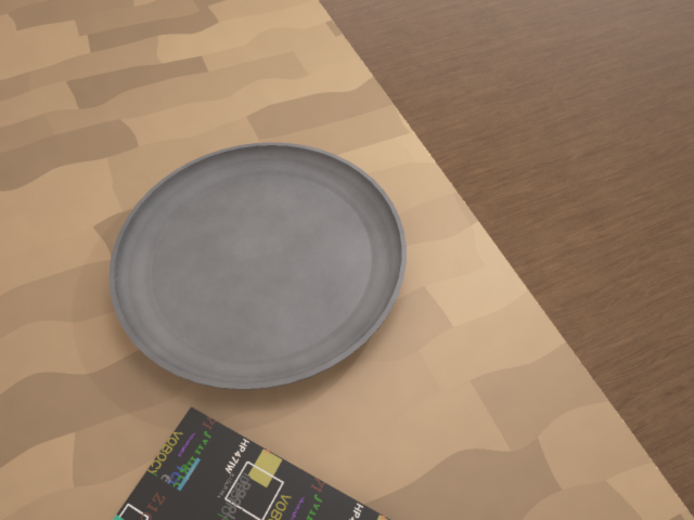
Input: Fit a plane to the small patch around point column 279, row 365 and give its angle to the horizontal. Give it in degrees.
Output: ~18 deg
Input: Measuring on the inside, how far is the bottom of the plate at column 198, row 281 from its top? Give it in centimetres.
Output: ~1.8 cm
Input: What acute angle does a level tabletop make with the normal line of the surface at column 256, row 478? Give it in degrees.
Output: ~90 deg
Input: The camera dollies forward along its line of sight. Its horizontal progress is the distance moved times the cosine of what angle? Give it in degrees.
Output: ~57 deg
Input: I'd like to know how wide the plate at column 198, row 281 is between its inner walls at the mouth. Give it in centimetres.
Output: ~26.5 cm
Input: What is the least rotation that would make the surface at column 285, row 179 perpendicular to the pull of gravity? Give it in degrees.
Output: ~3 deg
